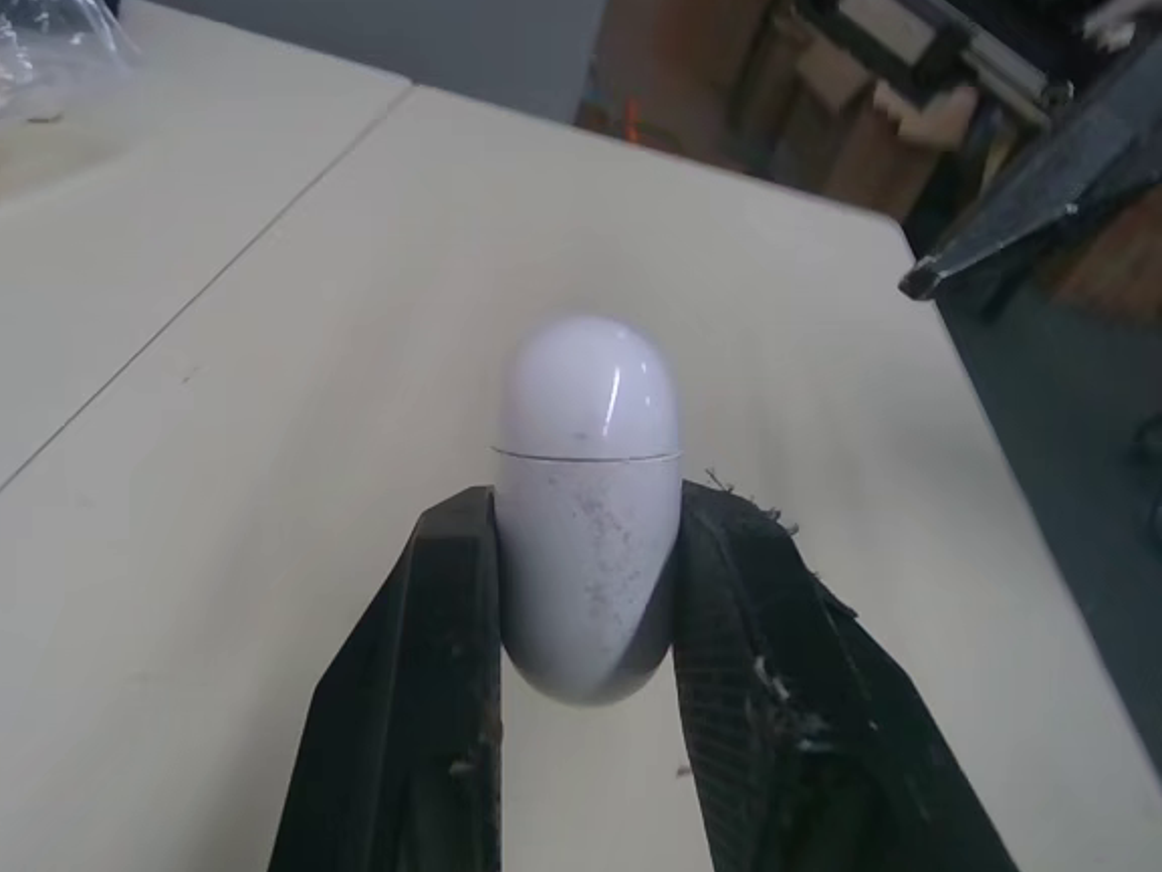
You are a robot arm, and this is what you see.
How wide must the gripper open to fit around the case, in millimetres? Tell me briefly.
Somewhere near 19 mm.
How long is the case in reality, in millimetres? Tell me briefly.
Somewhere around 40 mm.
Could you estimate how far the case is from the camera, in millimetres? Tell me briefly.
Around 78 mm.
